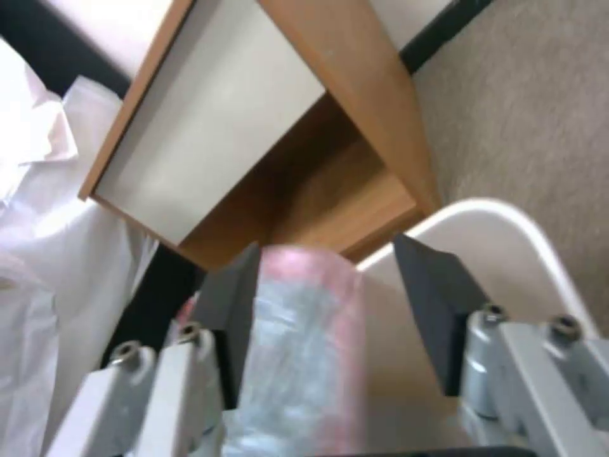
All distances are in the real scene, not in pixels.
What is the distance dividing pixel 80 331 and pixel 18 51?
460mm

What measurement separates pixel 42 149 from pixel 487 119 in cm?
75.9

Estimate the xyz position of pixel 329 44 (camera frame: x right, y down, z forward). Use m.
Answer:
(0.029, -0.168, 0.375)

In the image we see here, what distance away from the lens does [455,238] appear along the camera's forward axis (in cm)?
20.5

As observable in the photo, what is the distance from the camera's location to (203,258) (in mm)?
597

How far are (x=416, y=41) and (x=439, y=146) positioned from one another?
0.20 m

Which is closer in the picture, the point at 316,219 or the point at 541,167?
the point at 541,167

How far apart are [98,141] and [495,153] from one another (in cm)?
71.6

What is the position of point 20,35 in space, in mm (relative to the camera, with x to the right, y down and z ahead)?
(-559, -283, 601)

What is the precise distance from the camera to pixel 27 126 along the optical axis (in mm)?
553

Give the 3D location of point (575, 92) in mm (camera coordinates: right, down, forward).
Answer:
(384, -145, 437)

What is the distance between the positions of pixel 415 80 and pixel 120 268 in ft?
2.15

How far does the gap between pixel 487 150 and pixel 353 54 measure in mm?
255

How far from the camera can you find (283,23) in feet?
1.03

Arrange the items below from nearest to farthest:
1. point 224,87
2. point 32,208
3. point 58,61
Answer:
point 224,87 < point 32,208 < point 58,61

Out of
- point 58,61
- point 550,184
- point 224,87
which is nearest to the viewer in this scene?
point 224,87

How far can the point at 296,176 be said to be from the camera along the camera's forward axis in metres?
0.76

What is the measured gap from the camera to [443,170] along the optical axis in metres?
0.55

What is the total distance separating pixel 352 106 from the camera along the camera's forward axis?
0.38 metres

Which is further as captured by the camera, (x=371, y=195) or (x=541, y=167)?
(x=371, y=195)

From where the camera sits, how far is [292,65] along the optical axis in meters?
0.34

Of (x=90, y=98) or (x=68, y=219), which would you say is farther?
(x=90, y=98)

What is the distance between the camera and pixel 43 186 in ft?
1.70
